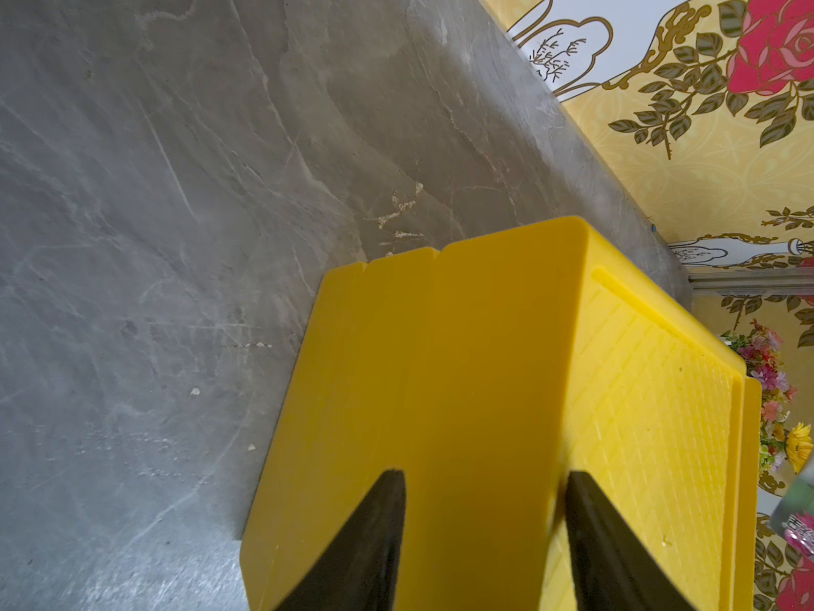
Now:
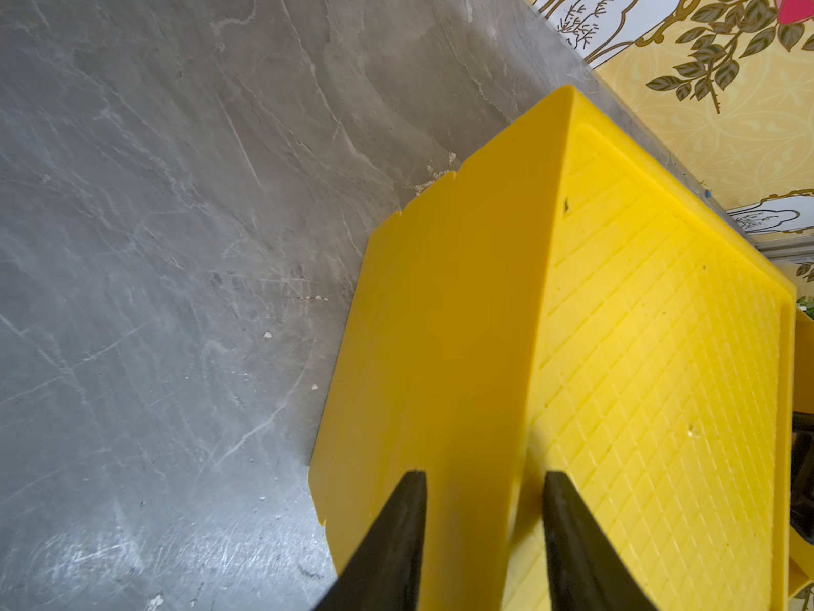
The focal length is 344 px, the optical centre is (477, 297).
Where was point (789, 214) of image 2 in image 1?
[719, 252]
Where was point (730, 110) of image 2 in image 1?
[679, 158]
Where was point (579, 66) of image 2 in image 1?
[548, 99]
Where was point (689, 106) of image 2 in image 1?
[644, 149]
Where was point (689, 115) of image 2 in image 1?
[644, 157]
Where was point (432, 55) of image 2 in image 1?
[402, 76]
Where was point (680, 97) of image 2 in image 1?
[637, 140]
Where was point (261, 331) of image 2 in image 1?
[186, 388]
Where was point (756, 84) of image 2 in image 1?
[704, 140]
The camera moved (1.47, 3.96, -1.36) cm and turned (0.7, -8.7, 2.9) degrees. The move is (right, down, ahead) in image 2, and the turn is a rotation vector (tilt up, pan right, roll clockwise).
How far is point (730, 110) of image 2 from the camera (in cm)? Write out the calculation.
Match in image 1: (679, 158)
Lens distortion: small, but non-square pixels can throw off triangulation
Estimated depth ≈ 49.7 cm
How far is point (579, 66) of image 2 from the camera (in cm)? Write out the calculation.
Match in image 1: (548, 99)
Lens distortion: small, but non-square pixels can throw off triangulation
Estimated depth ≈ 45.0 cm
